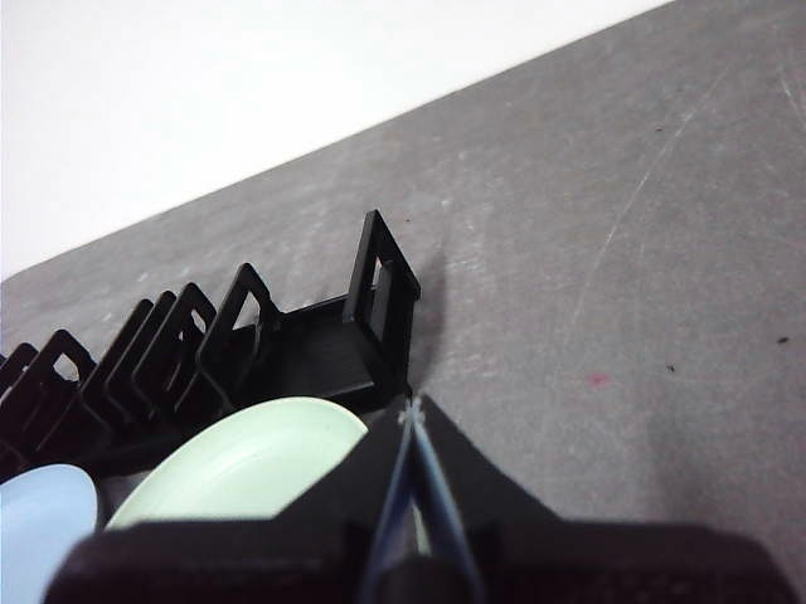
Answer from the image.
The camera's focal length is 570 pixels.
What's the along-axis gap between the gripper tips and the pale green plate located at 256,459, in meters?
0.195 m.
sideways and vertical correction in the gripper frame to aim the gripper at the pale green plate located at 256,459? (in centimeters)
It's 10.2 cm left and 16.1 cm down in the gripper's frame.
